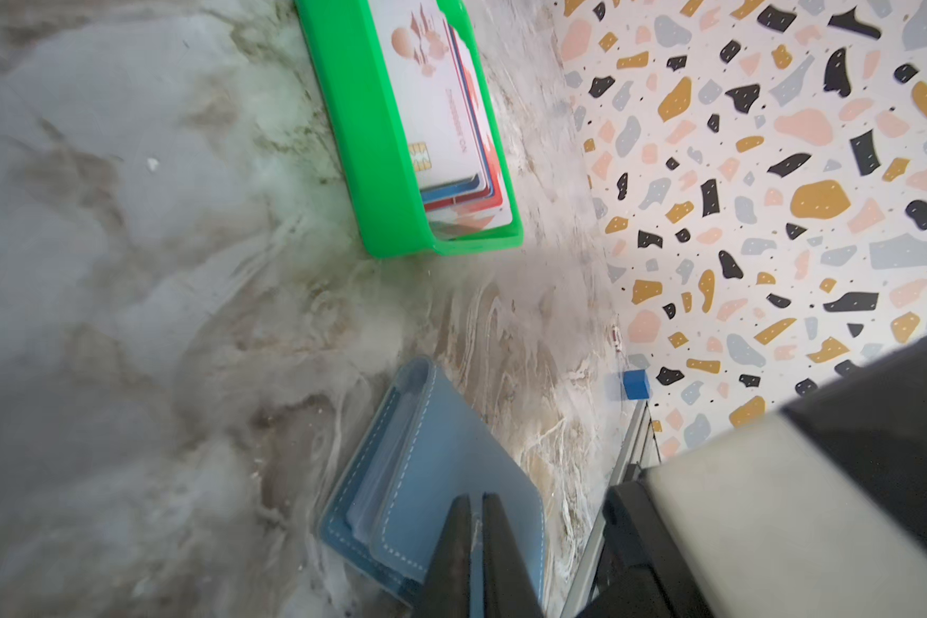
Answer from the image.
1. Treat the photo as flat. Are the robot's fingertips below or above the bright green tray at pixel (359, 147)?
Below
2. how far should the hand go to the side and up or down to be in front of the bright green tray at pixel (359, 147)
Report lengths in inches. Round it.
Left by 2 inches, up by 3 inches
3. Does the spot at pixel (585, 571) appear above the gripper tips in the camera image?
No
